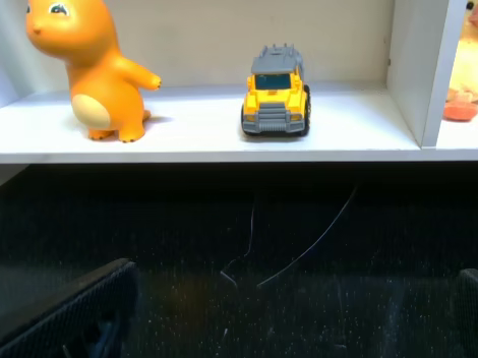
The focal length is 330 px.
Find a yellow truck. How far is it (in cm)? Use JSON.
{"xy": [277, 108], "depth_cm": 29.0}
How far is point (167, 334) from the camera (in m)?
0.253
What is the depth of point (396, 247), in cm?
31.4
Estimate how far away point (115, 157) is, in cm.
31.9
